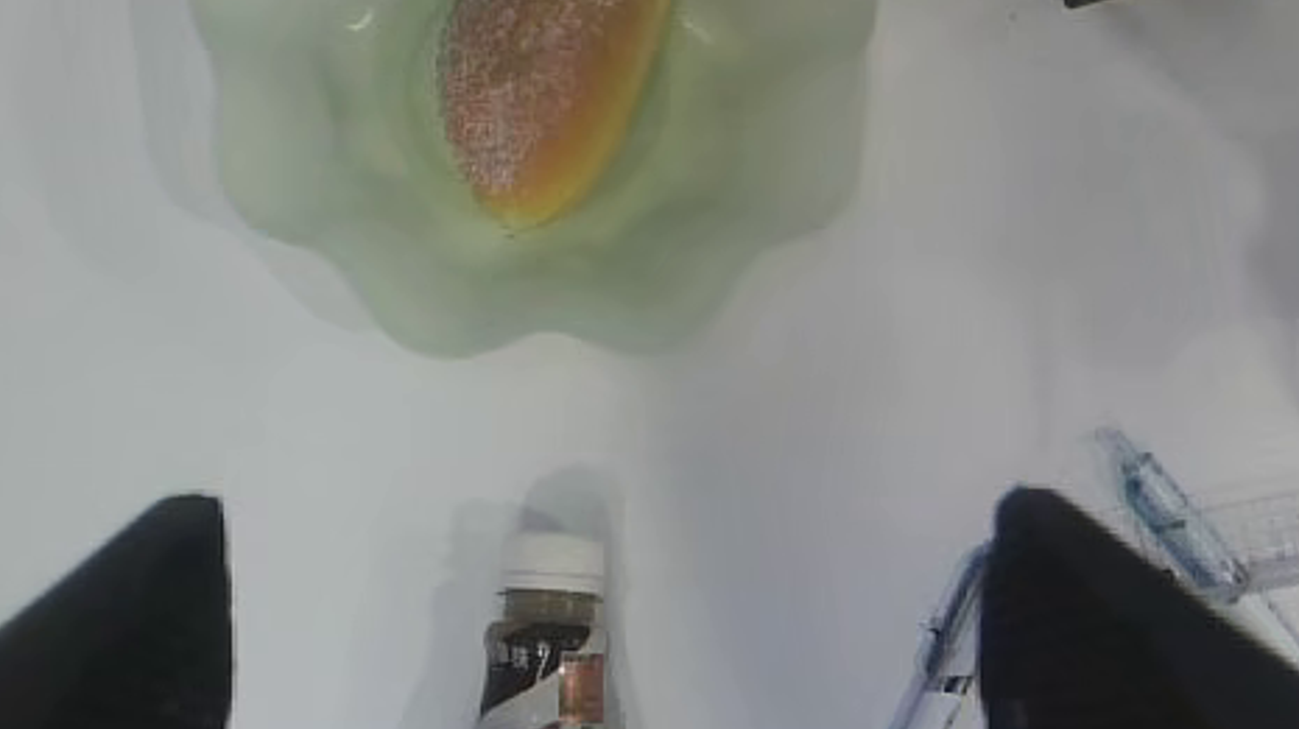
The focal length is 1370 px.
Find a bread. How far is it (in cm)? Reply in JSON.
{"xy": [554, 34], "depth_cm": 42.3}
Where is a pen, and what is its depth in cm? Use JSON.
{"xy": [951, 638], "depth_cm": 44.6}
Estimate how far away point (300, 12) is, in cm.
46.7
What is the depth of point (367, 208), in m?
0.457
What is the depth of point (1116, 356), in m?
0.478
